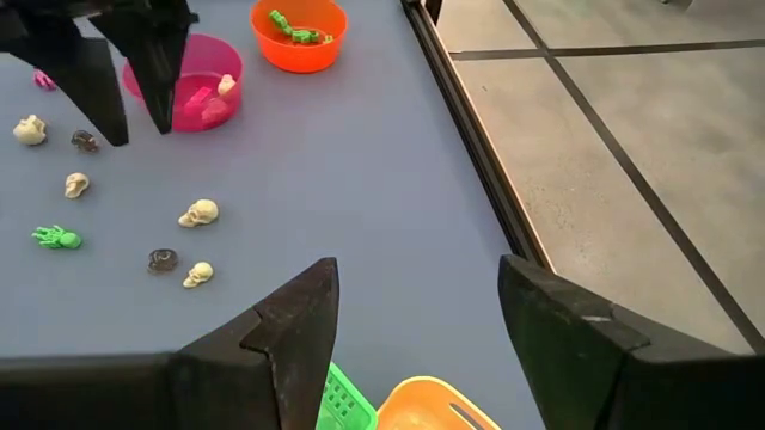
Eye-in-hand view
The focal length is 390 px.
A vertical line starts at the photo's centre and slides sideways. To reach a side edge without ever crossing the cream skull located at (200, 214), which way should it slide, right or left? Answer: right
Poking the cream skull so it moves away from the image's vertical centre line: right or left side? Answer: right
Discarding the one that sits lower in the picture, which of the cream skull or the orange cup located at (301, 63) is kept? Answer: the orange cup
